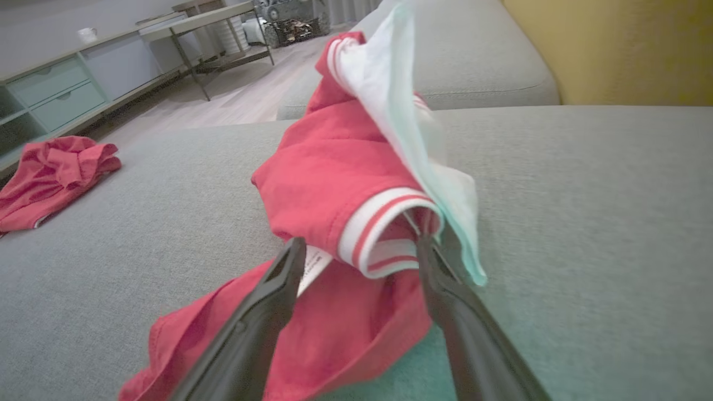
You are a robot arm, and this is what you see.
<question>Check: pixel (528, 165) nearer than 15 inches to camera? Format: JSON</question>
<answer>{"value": true}</answer>
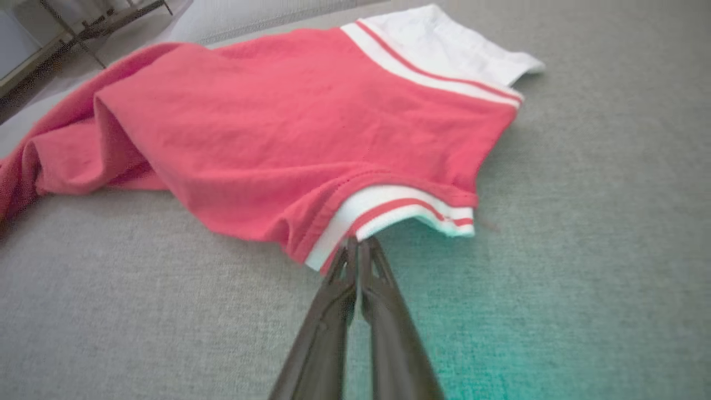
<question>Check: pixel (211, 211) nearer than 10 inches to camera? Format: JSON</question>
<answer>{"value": true}</answer>
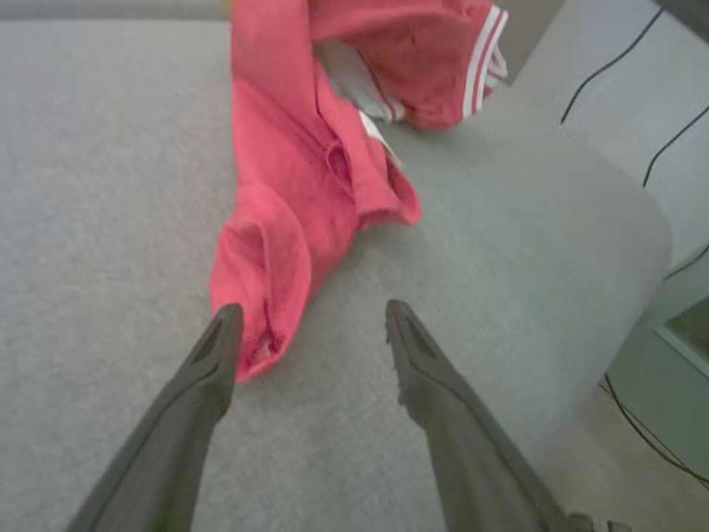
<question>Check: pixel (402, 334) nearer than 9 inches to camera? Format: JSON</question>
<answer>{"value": true}</answer>
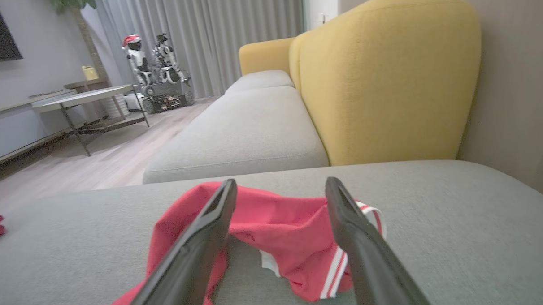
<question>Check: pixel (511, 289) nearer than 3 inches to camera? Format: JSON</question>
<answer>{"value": false}</answer>
